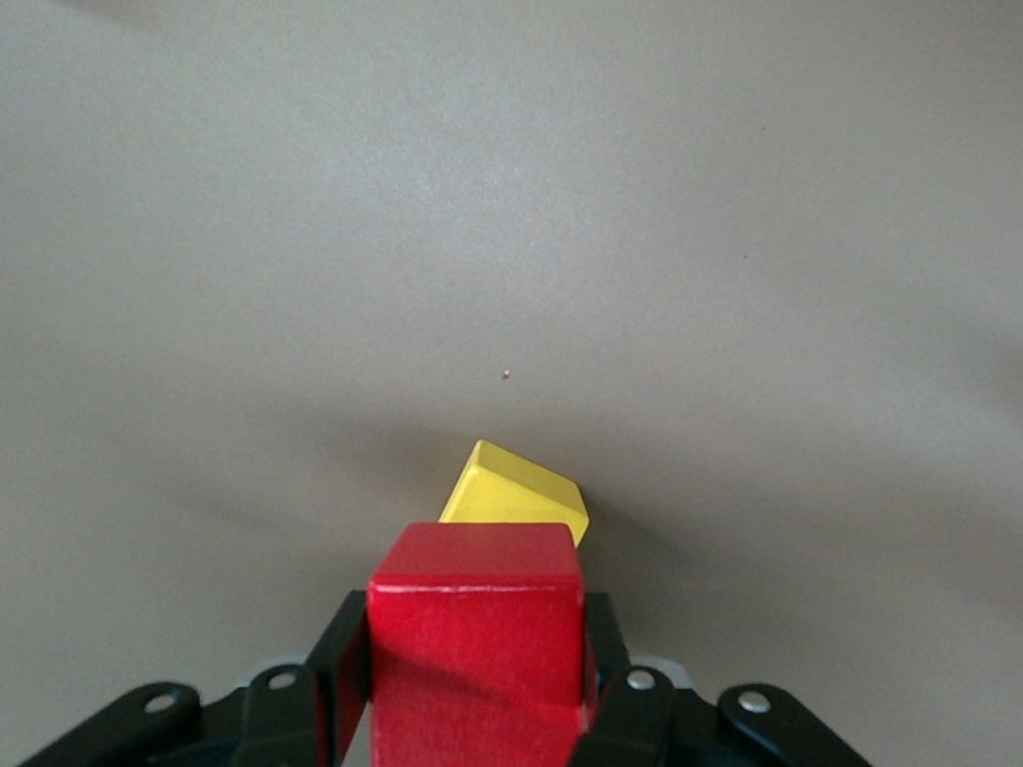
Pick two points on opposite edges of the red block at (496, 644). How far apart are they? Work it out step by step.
True size: about 4.7 cm
Endpoints: (371, 644), (584, 644)
Apparent size = 584 - 371 = 213 px
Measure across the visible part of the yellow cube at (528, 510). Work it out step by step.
True size: about 5.1 cm
Endpoints: (460, 479), (583, 535)
Apparent size = sqrt((583 - 460)^2 + (535 - 479)^2) = 135 px
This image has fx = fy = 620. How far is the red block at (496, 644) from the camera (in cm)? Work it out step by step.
Distance = focal length * true size / apparent size = 620 * 4.7 / 213 = 13.7 cm
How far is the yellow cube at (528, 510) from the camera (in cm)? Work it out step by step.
Distance = focal length * true size / apparent size = 620 * 5.1 / 135 = 23.4 cm
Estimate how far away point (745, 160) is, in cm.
26.0
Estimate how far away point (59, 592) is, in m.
0.282
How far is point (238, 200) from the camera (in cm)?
26.0
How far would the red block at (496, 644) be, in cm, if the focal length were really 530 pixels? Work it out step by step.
Distance = focal length * true size / apparent size = 530 * 4.7 / 213 = 11.7 cm
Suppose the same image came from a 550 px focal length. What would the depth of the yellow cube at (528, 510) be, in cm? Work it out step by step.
Distance = focal length * true size / apparent size = 550 * 5.1 / 135 = 20.8 cm
